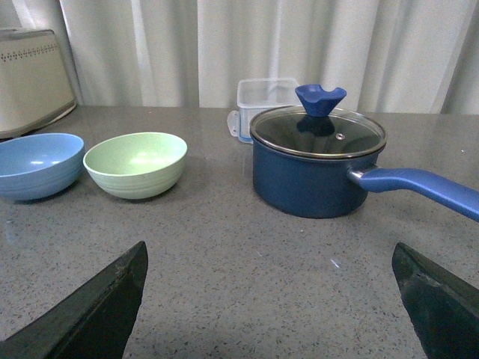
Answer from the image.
Determine the left-right offset of the green bowl at column 133, row 166 from the fingertips.
a: 17 centimetres right
b: 17 centimetres left
b
Measure how far the blue bowl at column 57, row 168 is from the gripper's fingertips.
a: 9 centimetres
b: 18 centimetres
c: 36 centimetres
c
For the long blue handle at column 458, row 197, what's the left/right correction for the gripper?
a: 17 centimetres right
b: 17 centimetres left
a
Give the along-axis distance from the fingertip plane to the green bowl at column 133, row 166.
a: 32 centimetres
b: 65 centimetres
a
From the fingertips, how far forward (along the gripper axis) is the long blue handle at column 458, row 197?
a: 8 centimetres
b: 3 centimetres
c: 5 centimetres
d: 12 centimetres
d
